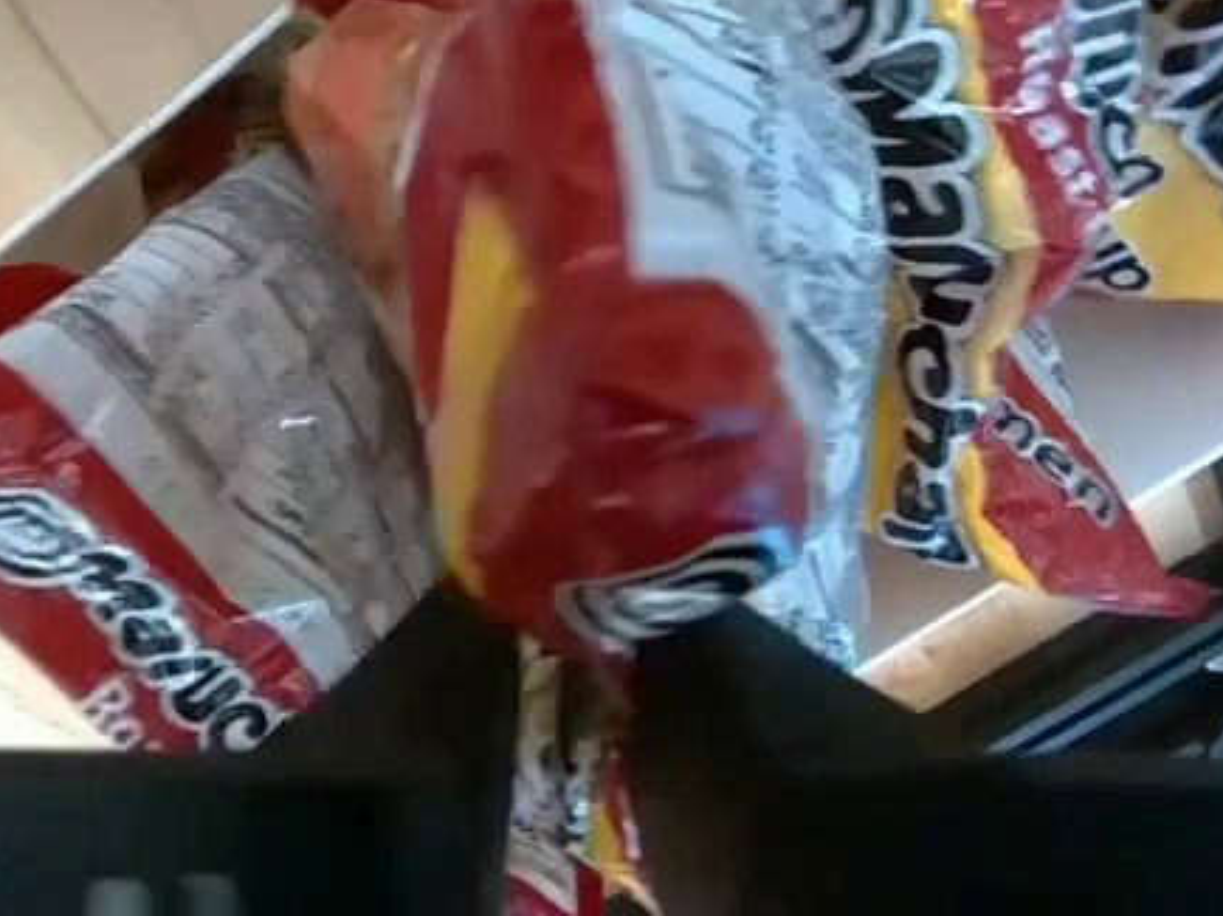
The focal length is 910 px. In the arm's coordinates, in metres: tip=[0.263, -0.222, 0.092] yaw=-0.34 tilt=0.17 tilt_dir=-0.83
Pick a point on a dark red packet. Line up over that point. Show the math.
Dark red packet: at (635, 297)
Spot straight below the gripper: (457, 304)
Error right in the image ≈ -0.003 m
Error up in the image ≈ 0.042 m
Image right, in the arm's axes = (cos(yaw), sin(yaw)) = (cos(-0.34), sin(-0.34)) = (0.943, -0.333)
Image up, in the arm's axes = (-sin(yaw), cos(yaw)) = (0.333, 0.943)
Move = error right * image right + error up * image up = -0.003 * (0.943, -0.333) + 0.042 * (0.333, 0.943) = (0.011, 0.041) m
Goal = tip + move = (0.263, -0.222) + (0.011, 0.041) = (0.274, -0.181) m
Distance to move = sqrt(0.011^2 + 0.041^2) = 0.042 m
Lined up already (within 0.02 m)? 0.042 >= 0.02, so no
